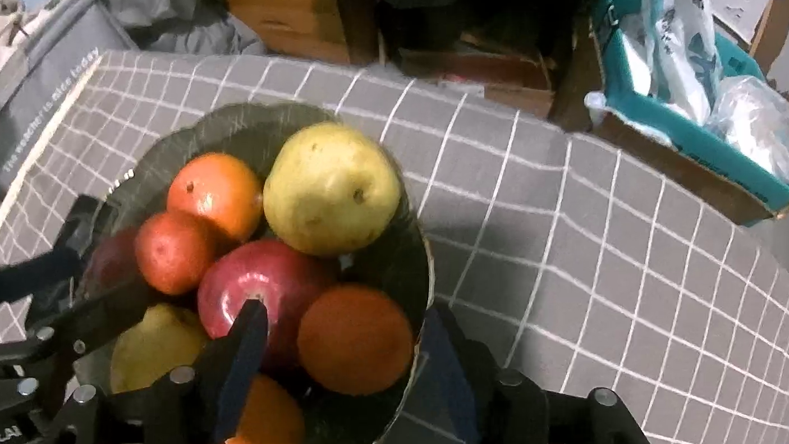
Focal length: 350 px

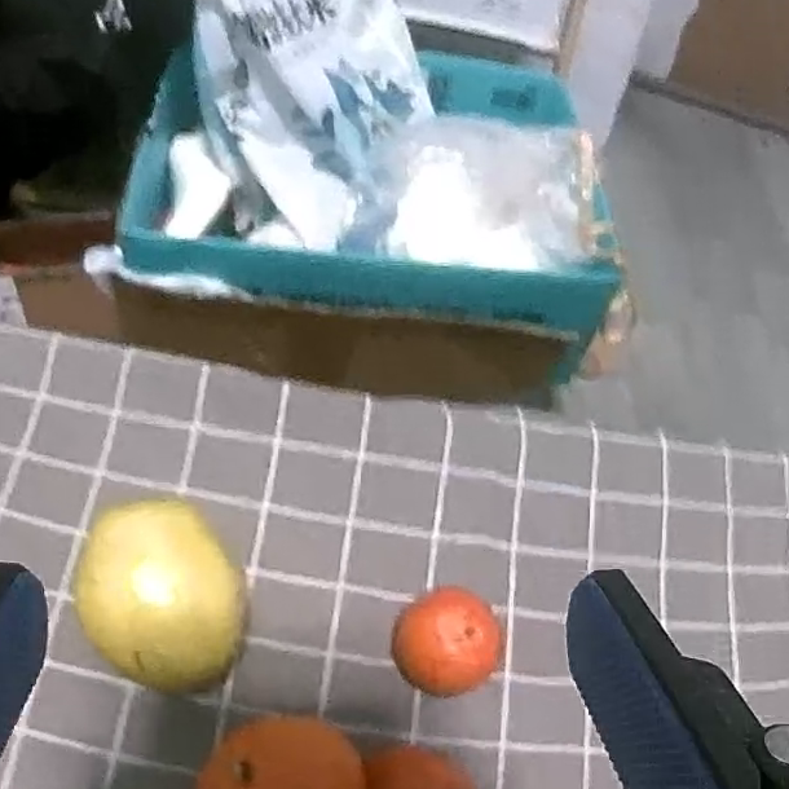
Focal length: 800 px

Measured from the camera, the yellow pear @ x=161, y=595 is 0.286 metres away.
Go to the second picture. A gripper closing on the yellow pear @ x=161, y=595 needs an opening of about 0.068 metres.
